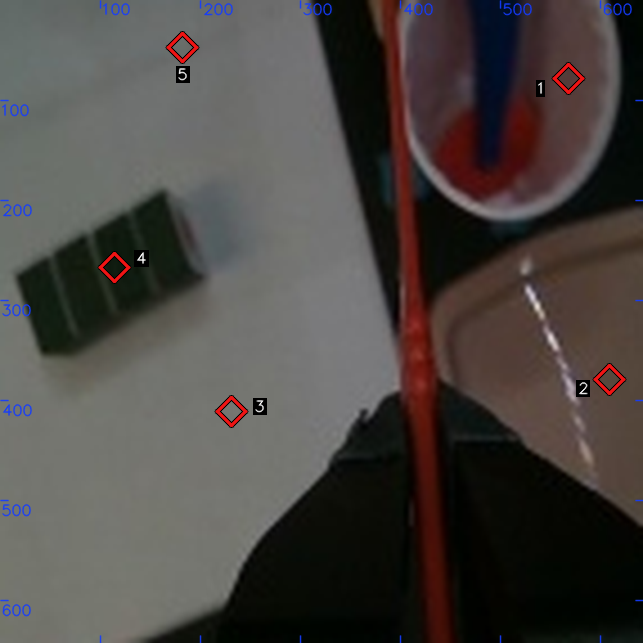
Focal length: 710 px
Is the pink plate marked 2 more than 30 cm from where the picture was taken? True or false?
true
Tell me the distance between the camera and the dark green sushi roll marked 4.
roughly 39.2 cm
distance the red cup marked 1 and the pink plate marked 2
roughly 13.9 cm
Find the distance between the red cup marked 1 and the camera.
roughly 34.7 cm
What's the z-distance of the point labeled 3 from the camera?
roughly 42.2 cm
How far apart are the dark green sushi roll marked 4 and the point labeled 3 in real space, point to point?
roughly 9.0 cm
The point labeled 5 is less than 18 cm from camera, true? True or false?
false
